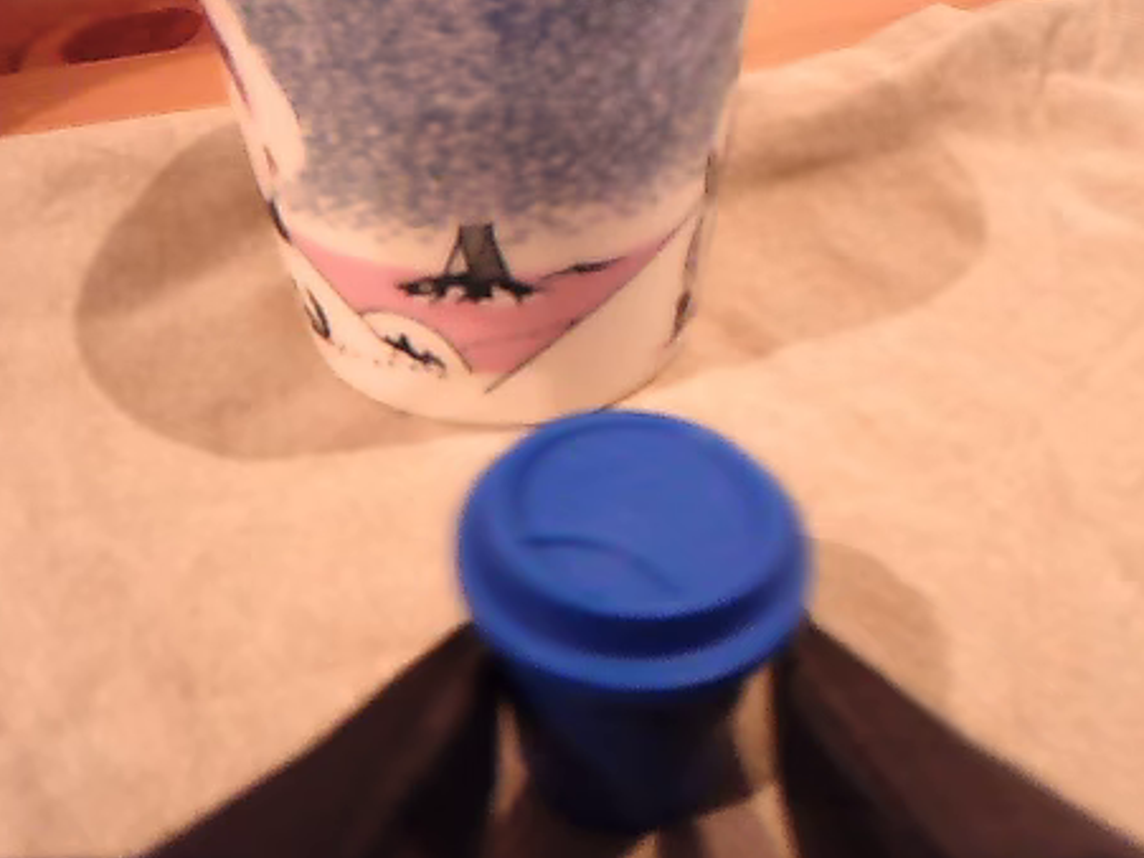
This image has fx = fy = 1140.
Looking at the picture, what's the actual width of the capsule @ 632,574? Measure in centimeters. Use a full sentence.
The capsule @ 632,574 is roughly 3.1 cm across.

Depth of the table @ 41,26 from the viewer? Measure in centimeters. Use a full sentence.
The table @ 41,26 sits 29.7 cm from the camera.

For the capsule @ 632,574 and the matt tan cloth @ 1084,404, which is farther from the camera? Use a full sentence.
Seen from the camera, of the capsule @ 632,574 and the matt tan cloth @ 1084,404 the further one is the matt tan cloth.

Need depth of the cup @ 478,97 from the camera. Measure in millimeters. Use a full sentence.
The camera sees the cup @ 478,97 at a depth of 139 mm.

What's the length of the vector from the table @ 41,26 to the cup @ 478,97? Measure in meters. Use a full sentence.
A straight line from the table @ 41,26 to the cup @ 478,97 would be 0.211 m long.

